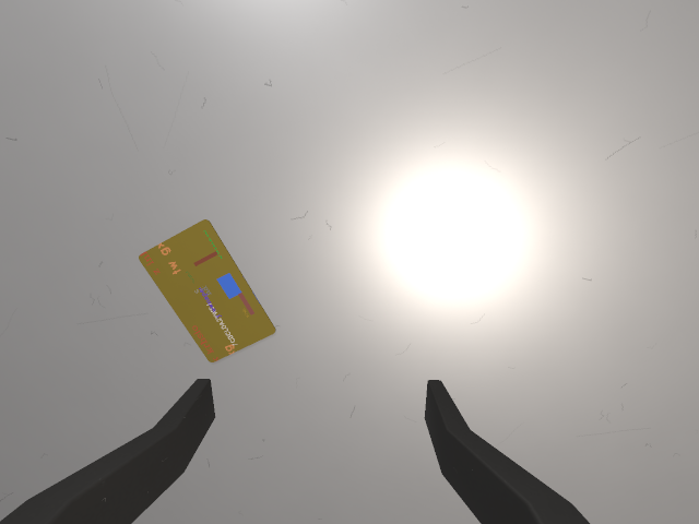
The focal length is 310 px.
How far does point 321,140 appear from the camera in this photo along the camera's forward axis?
17.9 centimetres

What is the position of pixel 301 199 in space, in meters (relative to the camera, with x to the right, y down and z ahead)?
(-0.029, -0.038, 0.188)

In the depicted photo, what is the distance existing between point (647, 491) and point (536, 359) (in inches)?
5.80

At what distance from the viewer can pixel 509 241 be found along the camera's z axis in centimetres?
19.1

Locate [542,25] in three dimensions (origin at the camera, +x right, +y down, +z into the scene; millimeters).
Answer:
(101, -124, 163)

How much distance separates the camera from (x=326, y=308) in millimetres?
205

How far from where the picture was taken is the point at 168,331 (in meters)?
0.211

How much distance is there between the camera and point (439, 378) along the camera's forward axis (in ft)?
0.706

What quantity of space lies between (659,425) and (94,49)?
43.2 cm

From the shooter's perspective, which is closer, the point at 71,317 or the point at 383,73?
the point at 383,73

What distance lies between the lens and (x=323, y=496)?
0.795ft

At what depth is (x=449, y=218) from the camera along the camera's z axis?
0.619 feet

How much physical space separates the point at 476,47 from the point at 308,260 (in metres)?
0.151

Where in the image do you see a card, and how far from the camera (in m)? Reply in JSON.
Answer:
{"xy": [208, 292], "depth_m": 0.203}

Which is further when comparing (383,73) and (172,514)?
(172,514)

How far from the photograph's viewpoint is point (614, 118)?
173 millimetres

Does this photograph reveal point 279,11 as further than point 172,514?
No
